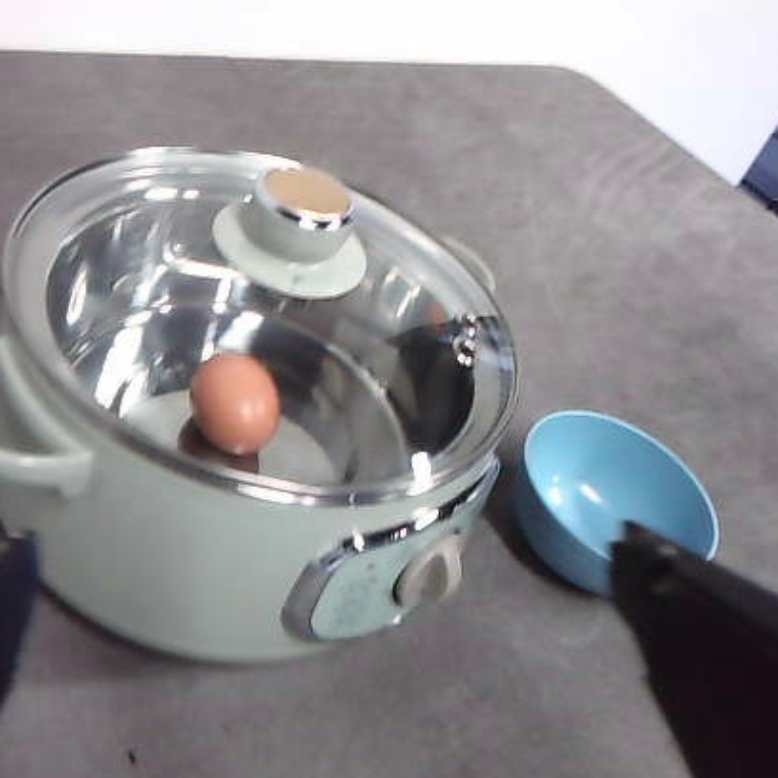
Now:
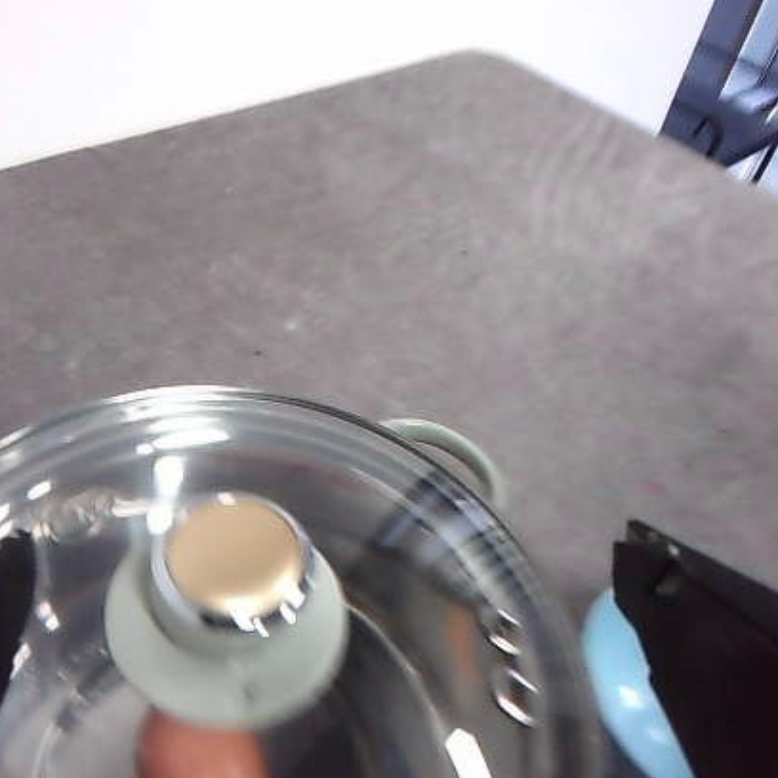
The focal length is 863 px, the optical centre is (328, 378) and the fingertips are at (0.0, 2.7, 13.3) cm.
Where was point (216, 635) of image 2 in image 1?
[287, 224]
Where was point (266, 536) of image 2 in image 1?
[329, 192]
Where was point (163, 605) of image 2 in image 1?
[255, 211]
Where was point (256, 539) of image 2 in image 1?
[323, 191]
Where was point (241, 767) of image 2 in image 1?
[264, 398]
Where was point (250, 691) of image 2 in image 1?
[296, 279]
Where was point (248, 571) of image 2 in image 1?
[314, 205]
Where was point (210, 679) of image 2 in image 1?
[274, 267]
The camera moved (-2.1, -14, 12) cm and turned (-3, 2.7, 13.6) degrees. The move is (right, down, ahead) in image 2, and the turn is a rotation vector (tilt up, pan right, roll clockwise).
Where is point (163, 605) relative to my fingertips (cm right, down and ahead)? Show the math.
Same point in image 1: (255, 211)
Lens distortion: small
Corrected for the turn = (255, 211) rotated by (3, -2.7, -13.6) degrees = (170, 190)
Disparity in y = 190 - 605 = -415 px
Pixels from centre = 190 - 378 = -188 px
Depth = (focal length * move down - pixels from centre * move ahead) / disparity = (863 * (-14) - (-188) * 12) / (-415) = (-12082 - (-2256)) / (-415) = -9826 / (-415) = 23.7 cm
Right of the camera = (x - centre x) * depth / focal length = (163 - 328) * 23.7 / 863 = -4.5 cm
Down from the camera = (y - centre y) * depth / focal length = (605 - 378) * 23.7 / 863 = 6.2 cm
From the fingertips = (right, down, depth) - fingertips = (-4.5, 6.2, 23.7) - (0.0, 2.7, 13.3) = (-4.5, 3.5, 10.4) cm
Is that point where the fingertips would close? no
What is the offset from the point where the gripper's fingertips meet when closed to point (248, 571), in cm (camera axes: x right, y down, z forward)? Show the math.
Same point in image 1: (314, 205)
Lens distortion: small
Corrected for the turn = (314, 205) rotated by (3, -2.7, -13.6) degrees = (227, 170)
Disparity in y = 170 - 571 = -401 px
Pixels from centre = 170 - 378 = -208 px
Depth = (focal length * move down - pixels from centre * move ahead) / disparity = (863 * (-14) - (-208) * 12) / (-401) = (-12082 - (-2496)) / (-401) = -9586 / (-401) = 23.9 cm
Right of the camera = (x - centre x) * depth / focal length = (248 - 328) * 23.9 / 863 = -2.2 cm
Down from the camera = (y - centre y) * depth / focal length = (571 - 378) * 23.9 / 863 = 5.3 cm
From the fingertips = (right, down, depth) - fingertips = (-2.2, 5.3, 23.9) - (0.0, 2.7, 13.3) = (-2.2, 2.6, 10.6) cm
Is that point where the fingertips would close? no
